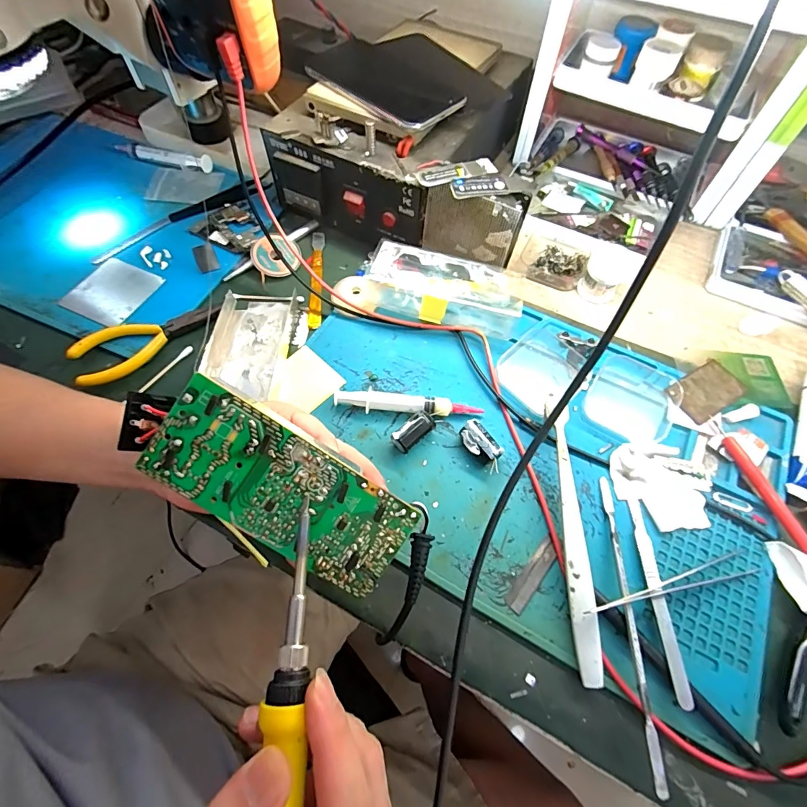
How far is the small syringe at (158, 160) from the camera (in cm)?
45.7
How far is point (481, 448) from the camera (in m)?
0.293
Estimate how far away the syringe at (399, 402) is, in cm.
32.1
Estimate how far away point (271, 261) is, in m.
0.390
